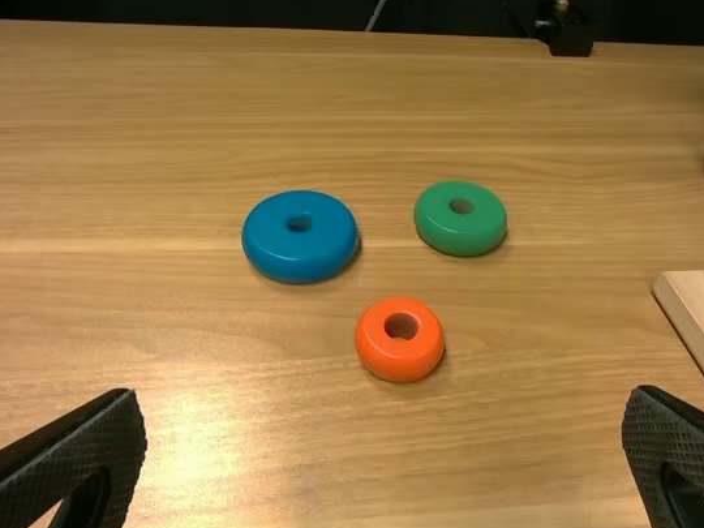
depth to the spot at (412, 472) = 0.21 meters
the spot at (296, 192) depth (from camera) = 0.32 meters
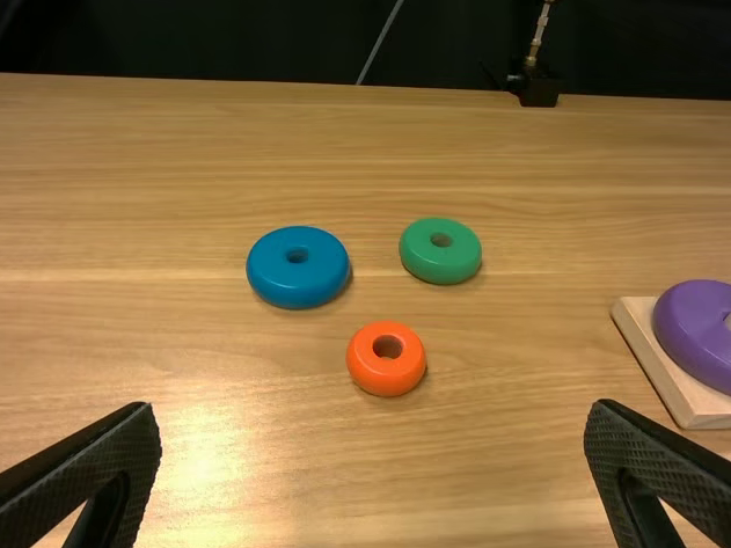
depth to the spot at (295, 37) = 0.60 meters
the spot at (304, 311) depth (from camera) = 0.29 meters
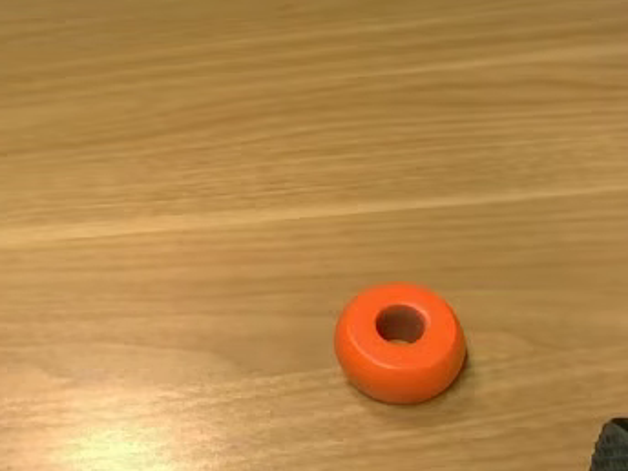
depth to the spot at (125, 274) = 0.29 meters
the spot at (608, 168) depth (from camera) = 0.33 meters
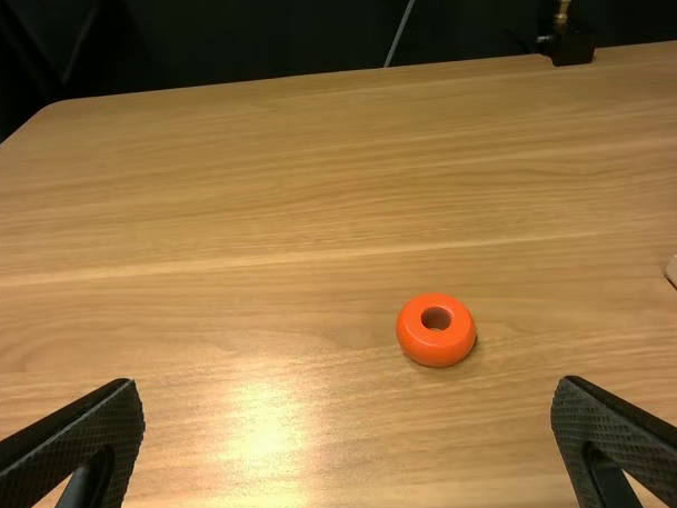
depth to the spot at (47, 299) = 0.31 meters
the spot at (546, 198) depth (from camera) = 0.34 meters
